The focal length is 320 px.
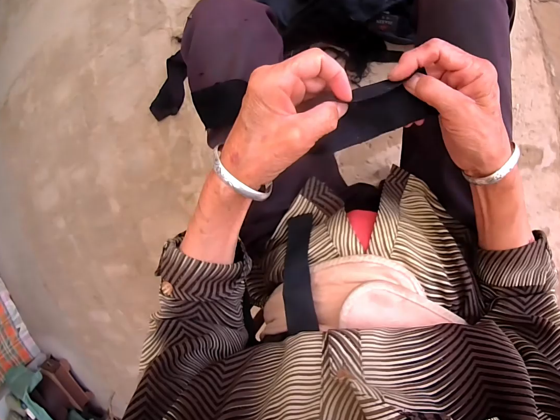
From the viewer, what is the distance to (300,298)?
31.4 centimetres

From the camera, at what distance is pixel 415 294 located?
0.289 m

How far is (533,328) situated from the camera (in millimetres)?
221

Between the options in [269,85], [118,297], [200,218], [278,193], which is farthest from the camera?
[118,297]

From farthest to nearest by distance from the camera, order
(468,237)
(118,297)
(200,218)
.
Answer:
(118,297) > (468,237) > (200,218)

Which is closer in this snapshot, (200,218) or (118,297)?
(200,218)

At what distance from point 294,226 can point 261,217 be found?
49mm

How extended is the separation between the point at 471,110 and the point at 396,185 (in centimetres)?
18.7

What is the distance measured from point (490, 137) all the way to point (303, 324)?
0.243 m

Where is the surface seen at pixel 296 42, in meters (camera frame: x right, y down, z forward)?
(0.021, -0.370, 0.640)

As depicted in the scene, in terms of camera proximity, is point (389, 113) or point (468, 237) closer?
point (389, 113)

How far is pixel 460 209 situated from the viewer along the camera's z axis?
1.037ft

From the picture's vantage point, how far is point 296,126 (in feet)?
0.705

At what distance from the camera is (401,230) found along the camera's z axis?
31.4cm

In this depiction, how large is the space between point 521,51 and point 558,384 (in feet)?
2.586

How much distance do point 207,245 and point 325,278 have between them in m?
0.125

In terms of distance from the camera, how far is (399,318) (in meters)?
0.279

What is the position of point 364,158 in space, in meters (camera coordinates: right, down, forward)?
(0.207, -0.126, 0.758)

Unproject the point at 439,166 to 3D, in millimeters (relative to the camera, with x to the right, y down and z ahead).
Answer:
(181, -49, 328)

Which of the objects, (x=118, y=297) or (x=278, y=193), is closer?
(x=278, y=193)

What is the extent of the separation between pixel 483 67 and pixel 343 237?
21.4 cm

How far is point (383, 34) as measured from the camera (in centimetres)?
57.8

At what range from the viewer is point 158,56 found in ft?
2.692
